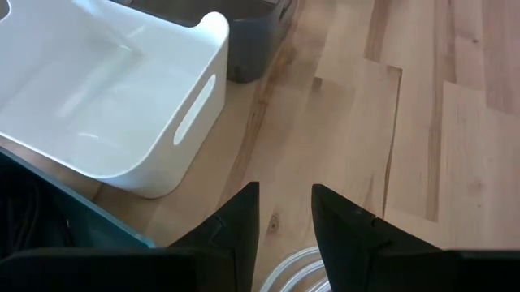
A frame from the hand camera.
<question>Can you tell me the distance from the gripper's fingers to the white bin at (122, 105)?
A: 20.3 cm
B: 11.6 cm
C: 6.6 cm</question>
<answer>A</answer>
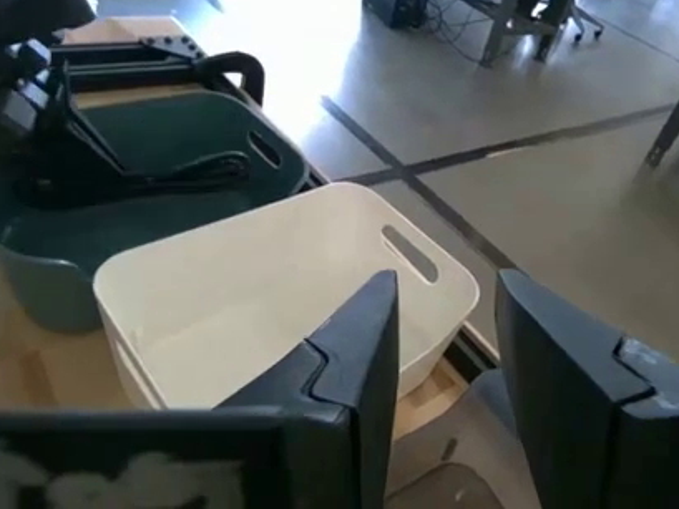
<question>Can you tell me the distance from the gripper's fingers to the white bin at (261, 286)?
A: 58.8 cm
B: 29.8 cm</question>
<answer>B</answer>
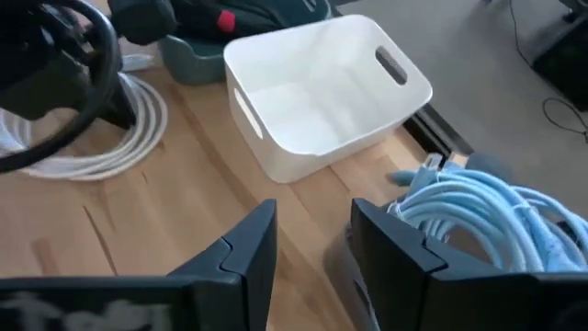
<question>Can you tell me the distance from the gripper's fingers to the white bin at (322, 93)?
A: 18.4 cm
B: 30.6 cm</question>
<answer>B</answer>
